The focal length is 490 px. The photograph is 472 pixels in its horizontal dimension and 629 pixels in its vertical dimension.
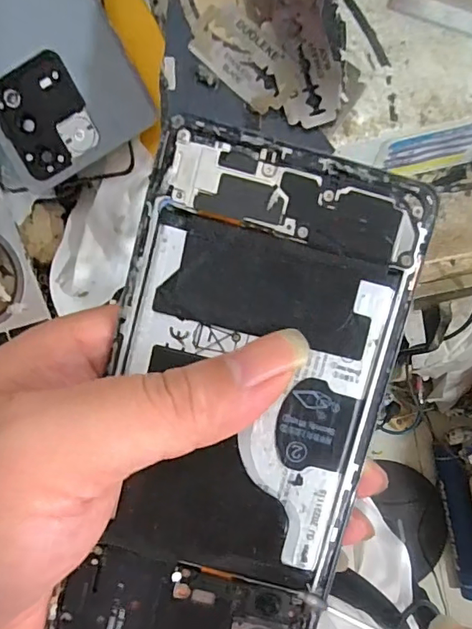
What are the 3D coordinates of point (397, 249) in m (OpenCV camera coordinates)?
(0.043, -0.016, 0.130)

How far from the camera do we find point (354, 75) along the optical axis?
0.652 ft

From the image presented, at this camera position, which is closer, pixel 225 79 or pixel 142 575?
pixel 142 575

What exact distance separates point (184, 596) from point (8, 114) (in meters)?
0.241

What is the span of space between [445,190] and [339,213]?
0.543ft

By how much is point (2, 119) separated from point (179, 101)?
113mm

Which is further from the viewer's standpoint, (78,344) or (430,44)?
(430,44)

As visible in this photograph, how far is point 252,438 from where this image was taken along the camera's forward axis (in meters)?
0.130

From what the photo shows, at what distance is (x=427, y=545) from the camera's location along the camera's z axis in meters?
1.166

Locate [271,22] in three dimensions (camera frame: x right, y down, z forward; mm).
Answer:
(15, -103, 204)

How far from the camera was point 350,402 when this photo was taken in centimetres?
12.9

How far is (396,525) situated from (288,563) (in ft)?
4.069

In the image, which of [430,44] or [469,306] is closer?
[430,44]

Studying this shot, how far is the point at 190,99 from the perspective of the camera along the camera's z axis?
20.5 centimetres

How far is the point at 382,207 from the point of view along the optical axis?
132 millimetres

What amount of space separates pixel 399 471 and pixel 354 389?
120.9 centimetres

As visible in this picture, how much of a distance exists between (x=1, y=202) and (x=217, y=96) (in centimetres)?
14.3

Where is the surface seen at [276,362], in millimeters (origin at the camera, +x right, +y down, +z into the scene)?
(10, 13, 121)

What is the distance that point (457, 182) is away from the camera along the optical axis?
10.57 inches

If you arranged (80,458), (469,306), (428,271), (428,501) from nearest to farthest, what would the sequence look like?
(80,458) < (428,271) < (469,306) < (428,501)

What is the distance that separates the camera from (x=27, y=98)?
0.890ft

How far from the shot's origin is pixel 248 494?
0.128 m

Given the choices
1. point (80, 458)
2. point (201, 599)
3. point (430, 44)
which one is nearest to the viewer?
point (80, 458)
